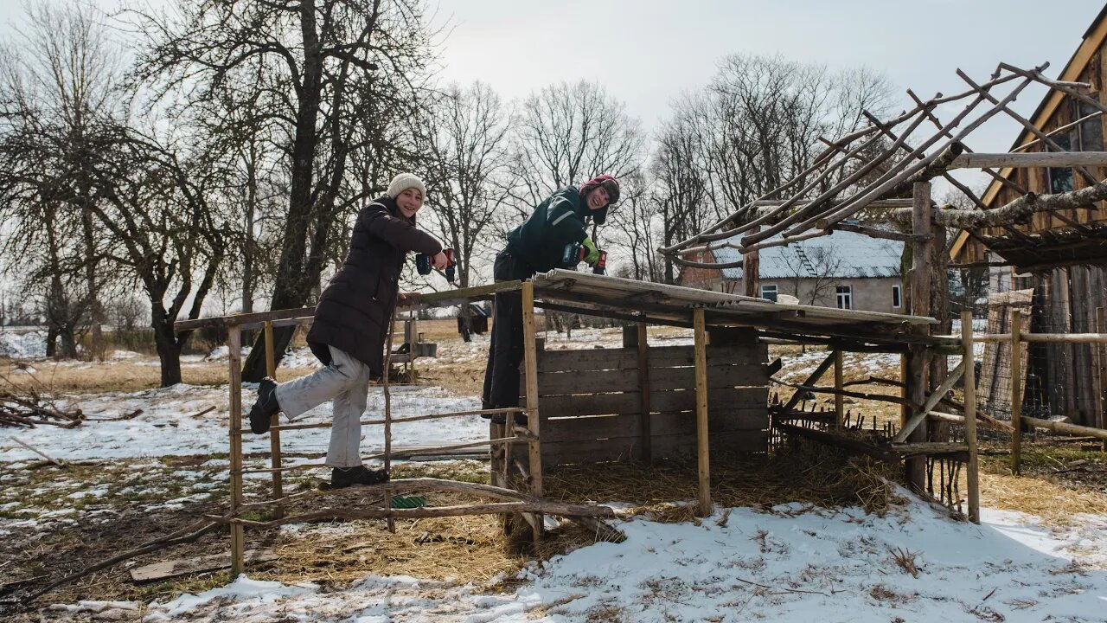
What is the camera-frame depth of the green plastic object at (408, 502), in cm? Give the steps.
Edge pixels: (390, 501), (427, 501)
Actual span across the view ≈ 24.1 cm
Apparent span = 427 − 390 = 37 px
Focal length ≈ 740 px
Depth = focal length × actual span / apparent span = 740 × 24.1 / 37 = 482.0 cm
